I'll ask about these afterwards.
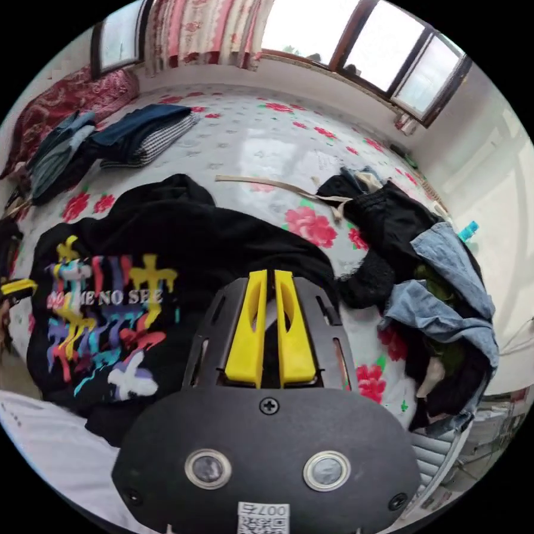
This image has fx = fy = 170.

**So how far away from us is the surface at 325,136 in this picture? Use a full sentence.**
The camera is separated from the surface at 325,136 by 90.7 cm.

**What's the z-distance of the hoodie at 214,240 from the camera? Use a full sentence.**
In camera coordinates, the hoodie at 214,240 has a depth of 32.1 cm.

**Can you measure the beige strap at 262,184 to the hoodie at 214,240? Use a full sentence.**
The distance of the beige strap at 262,184 from the hoodie at 214,240 is about 33.1 cm.

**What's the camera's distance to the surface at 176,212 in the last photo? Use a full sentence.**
The distance between the camera and the surface at 176,212 in the last photo comes out to 26.3 cm.

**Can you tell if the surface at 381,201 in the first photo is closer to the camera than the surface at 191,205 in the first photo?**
no

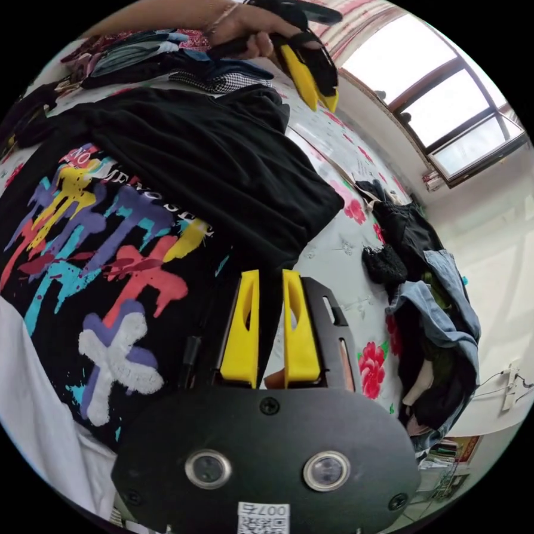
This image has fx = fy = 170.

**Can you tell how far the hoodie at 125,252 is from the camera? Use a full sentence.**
The estimated depth of the hoodie at 125,252 from the camera is 16.4 cm.

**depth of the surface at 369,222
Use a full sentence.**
The surface at 369,222 sits 53.0 cm from the camera.

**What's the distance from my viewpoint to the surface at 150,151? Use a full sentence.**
The surface at 150,151 is at a depth of 20.0 cm.

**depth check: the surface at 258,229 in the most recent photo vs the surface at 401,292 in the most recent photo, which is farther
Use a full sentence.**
Comparing the surface at 401,292 in the most recent photo and the surface at 258,229 in the most recent photo, the more distant object is the surface at 401,292 in the most recent photo.

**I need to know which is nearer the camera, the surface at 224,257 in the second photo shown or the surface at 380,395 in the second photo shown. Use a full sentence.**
Of the surface at 224,257 in the second photo shown and the surface at 380,395 in the second photo shown, the one in front from the camera's view is the surface at 224,257 in the second photo shown.

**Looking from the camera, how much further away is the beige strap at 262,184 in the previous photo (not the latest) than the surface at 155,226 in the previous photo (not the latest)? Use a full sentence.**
The front-to-back separation from the surface at 155,226 in the previous photo (not the latest) back to the beige strap at 262,184 in the previous photo (not the latest) is 27.7 cm.

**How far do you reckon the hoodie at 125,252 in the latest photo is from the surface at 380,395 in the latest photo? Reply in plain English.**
Straight-line distance, the hoodie at 125,252 in the latest photo to the surface at 380,395 in the latest photo: 62.8 cm.

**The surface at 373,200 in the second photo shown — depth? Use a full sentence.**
From the lens, the surface at 373,200 in the second photo shown is about 56.4 cm away.

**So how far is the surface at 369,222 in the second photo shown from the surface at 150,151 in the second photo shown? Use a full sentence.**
The surface at 369,222 in the second photo shown and the surface at 150,151 in the second photo shown are 65.1 cm apart.

